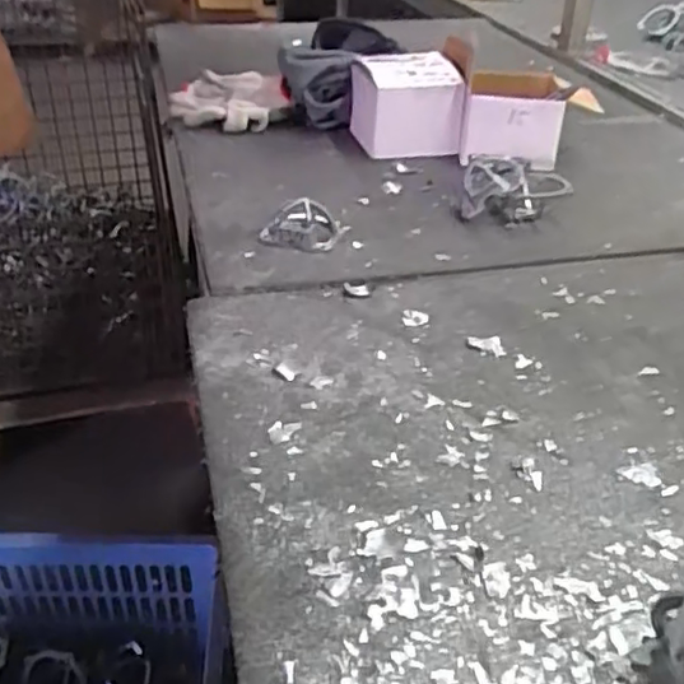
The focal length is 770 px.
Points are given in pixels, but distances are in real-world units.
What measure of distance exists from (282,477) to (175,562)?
1.590 feet

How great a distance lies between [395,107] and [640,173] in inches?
14.29

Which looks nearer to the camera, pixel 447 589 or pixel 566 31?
pixel 447 589

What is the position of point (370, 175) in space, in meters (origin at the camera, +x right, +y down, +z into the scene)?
(0.040, -0.236, 1.083)

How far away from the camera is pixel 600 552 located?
0.516m

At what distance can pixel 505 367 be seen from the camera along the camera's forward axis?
695 mm

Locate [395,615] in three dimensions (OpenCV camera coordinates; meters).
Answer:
(0.032, 0.165, 0.466)

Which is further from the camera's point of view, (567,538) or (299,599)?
(567,538)

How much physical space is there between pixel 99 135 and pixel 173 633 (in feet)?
5.451

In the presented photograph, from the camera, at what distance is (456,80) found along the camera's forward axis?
1.116 m

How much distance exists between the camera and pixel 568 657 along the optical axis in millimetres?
447

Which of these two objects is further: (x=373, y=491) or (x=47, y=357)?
(x=47, y=357)

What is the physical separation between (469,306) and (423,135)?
41.4cm

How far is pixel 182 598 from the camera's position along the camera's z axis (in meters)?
1.016

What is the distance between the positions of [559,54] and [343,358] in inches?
48.74

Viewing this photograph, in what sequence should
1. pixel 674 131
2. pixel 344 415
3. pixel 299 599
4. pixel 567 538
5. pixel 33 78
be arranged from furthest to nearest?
1. pixel 33 78
2. pixel 674 131
3. pixel 344 415
4. pixel 567 538
5. pixel 299 599

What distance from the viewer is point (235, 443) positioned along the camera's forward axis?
1.914ft

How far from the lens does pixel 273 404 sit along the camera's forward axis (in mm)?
634

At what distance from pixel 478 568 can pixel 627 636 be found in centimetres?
9.4

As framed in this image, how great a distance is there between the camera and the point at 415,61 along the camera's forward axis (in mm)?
1169

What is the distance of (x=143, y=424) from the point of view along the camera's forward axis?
5.491 feet

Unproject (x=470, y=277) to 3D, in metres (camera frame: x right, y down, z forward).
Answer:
(0.140, -0.071, 0.839)

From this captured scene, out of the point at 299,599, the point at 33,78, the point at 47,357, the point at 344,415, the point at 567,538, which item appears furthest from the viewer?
the point at 33,78
